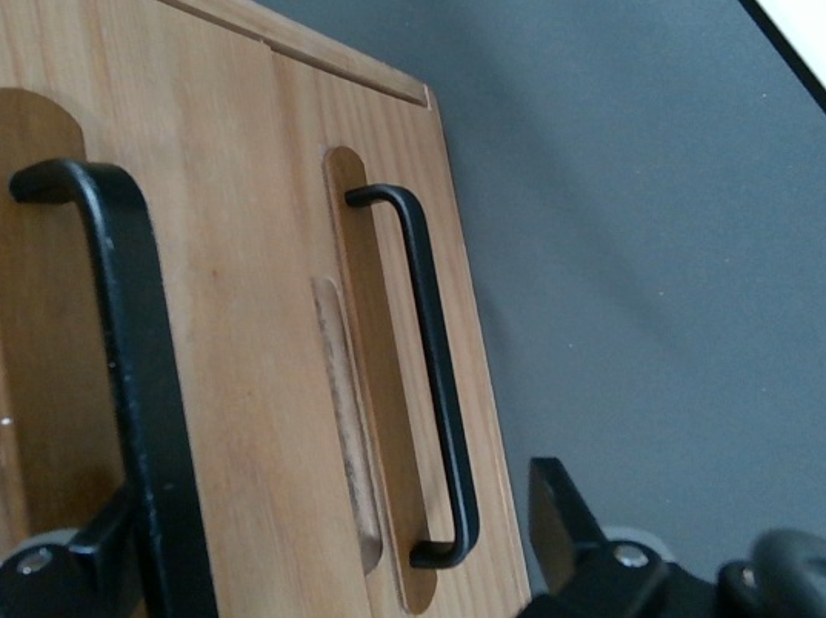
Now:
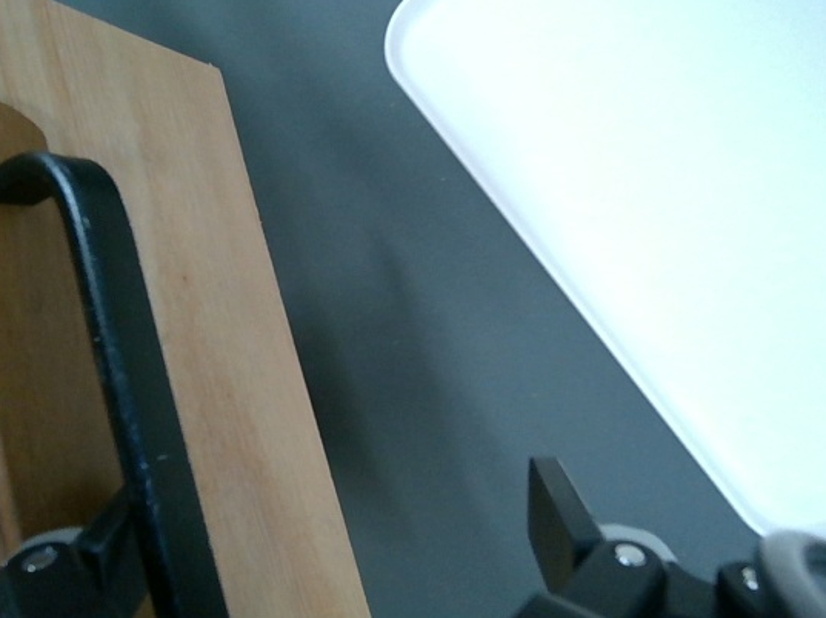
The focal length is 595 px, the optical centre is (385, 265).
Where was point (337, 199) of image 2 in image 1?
[610, 109]
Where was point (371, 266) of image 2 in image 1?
[646, 195]
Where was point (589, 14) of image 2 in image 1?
out of view
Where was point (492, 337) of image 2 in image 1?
[813, 296]
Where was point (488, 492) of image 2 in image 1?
[772, 482]
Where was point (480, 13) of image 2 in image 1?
out of view
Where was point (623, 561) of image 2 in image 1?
on the gripper
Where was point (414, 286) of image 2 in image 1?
[706, 224]
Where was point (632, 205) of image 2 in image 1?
out of view
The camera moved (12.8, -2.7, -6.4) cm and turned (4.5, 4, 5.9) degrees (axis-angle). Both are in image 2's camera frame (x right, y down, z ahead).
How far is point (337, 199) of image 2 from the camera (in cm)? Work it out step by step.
In image 1: (610, 109)
Lens distortion: small
With the camera's turn undone = (610, 109) rotated by (-4.5, -4, -5.9) degrees = (546, 142)
Parallax in x = 546 - 337 = 209 px
Pixels from centre = 546 - 385 = 161 px
Depth = (focal length * move right - pixels from centre * move ahead) / parallax = (595 * 12.8 - 161 * (-6.4)) / 209 = (7616 - (-1030.4)) / 209 = 8646.4 / 209 = 41.4 cm
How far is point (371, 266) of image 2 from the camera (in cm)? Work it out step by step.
In image 1: (646, 195)
Lens distortion: small
With the camera's turn undone = (646, 195) rotated by (-4.5, -4, -5.9) degrees = (590, 220)
Parallax in x = 590 - 371 = 219 px
Pixels from centre = 590 - 385 = 205 px
Depth = (focal length * move right - pixels from centre * move ahead) / parallax = (595 * 12.8 - 205 * (-6.4)) / 219 = (7616 - (-1312)) / 219 = 8928 / 219 = 40.8 cm
